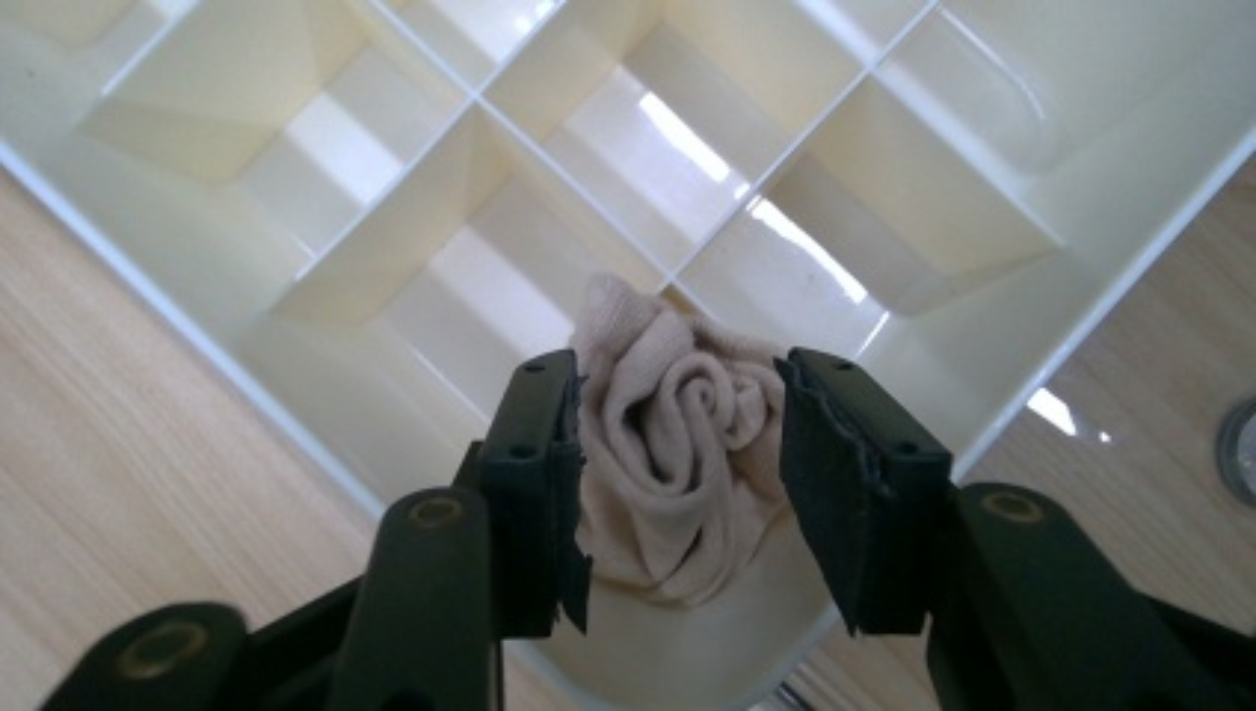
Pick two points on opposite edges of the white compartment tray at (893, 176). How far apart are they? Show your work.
Actual size ~ 17.6 cm
Opposite edges: (102, 256), (1153, 256)
Size in pixels = 1153 - 102 = 1051 px
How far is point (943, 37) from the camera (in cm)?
18.4
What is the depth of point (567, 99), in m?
0.175
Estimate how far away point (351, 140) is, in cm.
18.4
